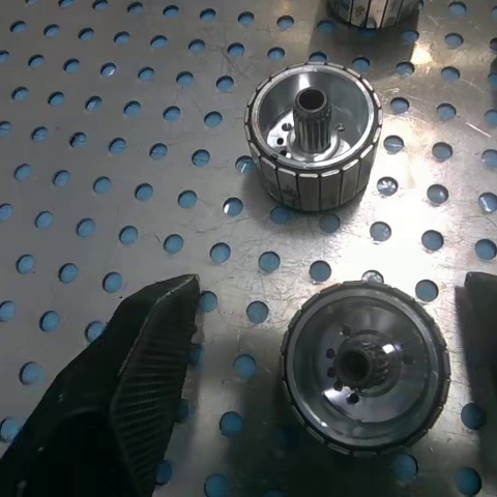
The breadth of the shiny ribbed metal roller at (314,114) is about 3.3 cm.
